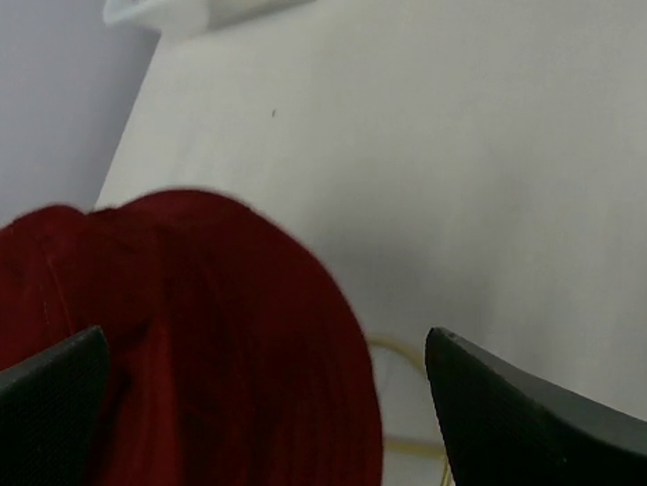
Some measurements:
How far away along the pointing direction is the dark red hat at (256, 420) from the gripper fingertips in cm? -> 0.5 centimeters
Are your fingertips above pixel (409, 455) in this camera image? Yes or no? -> Yes
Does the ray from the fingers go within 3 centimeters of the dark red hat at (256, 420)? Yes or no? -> No
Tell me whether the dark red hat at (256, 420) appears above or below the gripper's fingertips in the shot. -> Below
